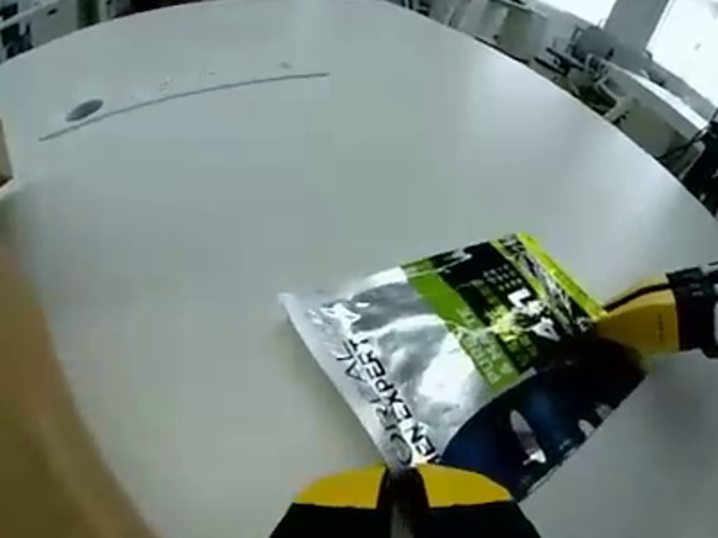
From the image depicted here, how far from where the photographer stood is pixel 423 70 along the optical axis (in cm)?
41.7

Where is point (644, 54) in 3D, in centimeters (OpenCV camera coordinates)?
(296.9, -247.6, 273.3)

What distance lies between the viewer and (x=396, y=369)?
0.147m

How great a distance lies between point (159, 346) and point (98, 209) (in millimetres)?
112

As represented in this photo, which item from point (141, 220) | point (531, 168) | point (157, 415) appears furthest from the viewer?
point (531, 168)

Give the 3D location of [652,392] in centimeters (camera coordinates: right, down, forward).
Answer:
(16.5, 6.8, 15.7)

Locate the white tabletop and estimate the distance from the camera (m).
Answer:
(268, 125), 0.267 m

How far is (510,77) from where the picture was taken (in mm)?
491

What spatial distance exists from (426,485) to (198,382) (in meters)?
0.095

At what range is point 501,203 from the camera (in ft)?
0.802

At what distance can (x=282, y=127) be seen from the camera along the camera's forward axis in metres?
0.267

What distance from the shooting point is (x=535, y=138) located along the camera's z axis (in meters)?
0.342

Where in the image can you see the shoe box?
(2, 428)

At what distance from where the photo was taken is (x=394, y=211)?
0.719 feet

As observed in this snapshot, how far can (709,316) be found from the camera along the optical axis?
11.7cm

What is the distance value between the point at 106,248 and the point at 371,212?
15.2cm

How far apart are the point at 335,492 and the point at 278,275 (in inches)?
4.30

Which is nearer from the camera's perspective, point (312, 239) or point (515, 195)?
point (312, 239)

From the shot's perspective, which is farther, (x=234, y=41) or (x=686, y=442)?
(x=234, y=41)
